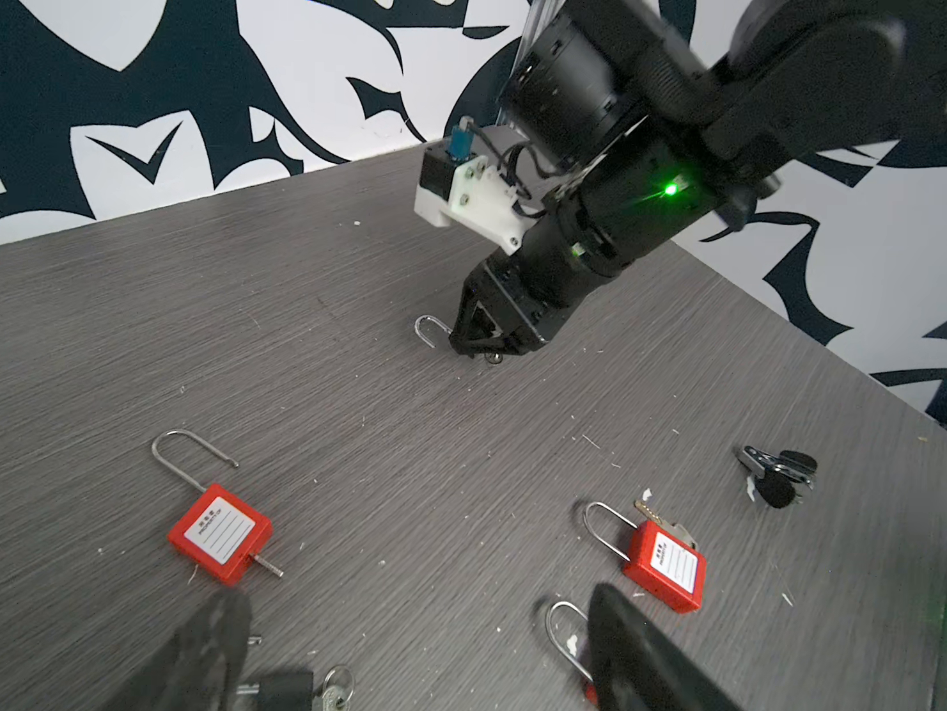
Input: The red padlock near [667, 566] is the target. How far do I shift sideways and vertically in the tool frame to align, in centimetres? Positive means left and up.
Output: (-18.1, -16.4)
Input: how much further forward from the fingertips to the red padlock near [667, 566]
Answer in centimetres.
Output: 14.6
